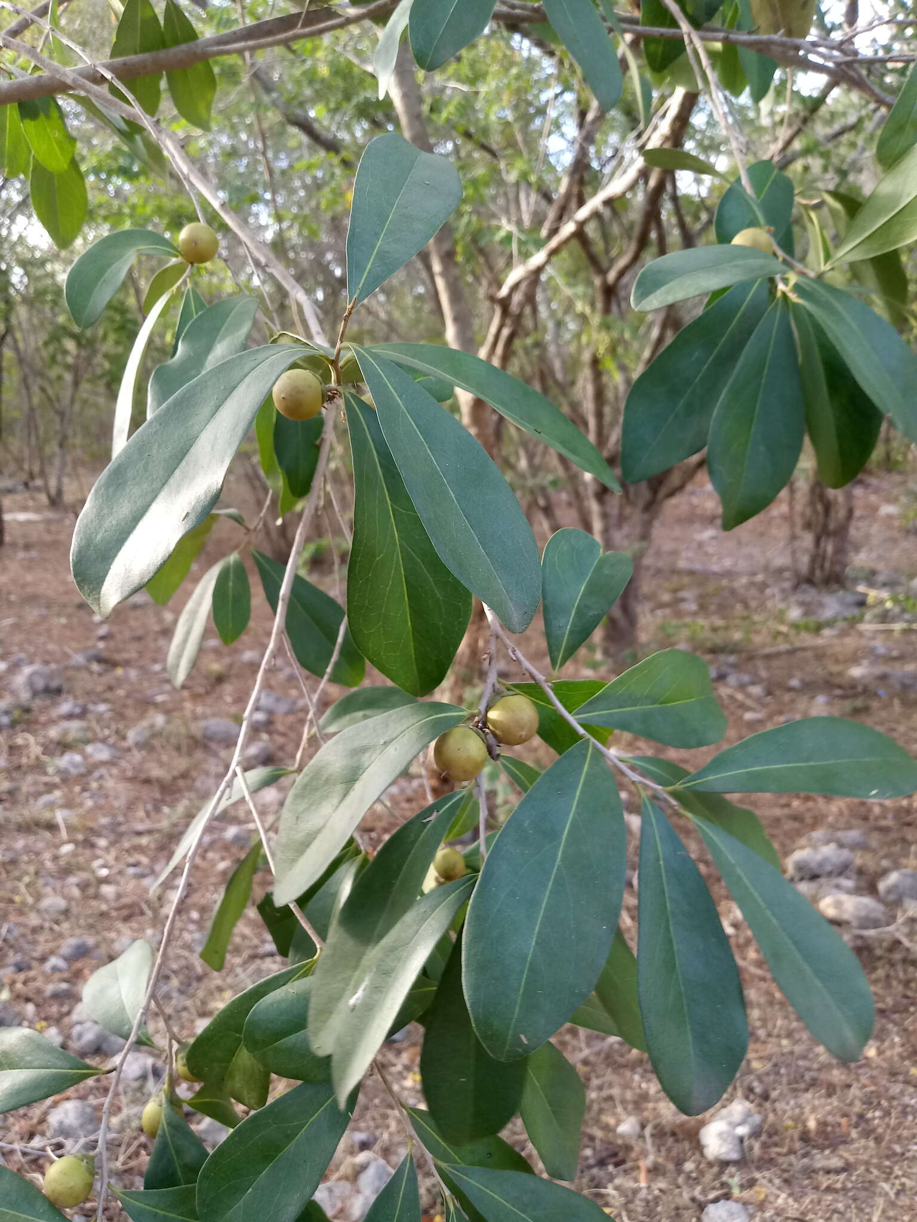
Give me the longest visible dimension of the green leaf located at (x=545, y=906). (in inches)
about 3.9 inches
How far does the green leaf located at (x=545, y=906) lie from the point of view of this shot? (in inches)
about 13.5 inches
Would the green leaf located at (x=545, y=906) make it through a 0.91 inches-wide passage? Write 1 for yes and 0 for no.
0
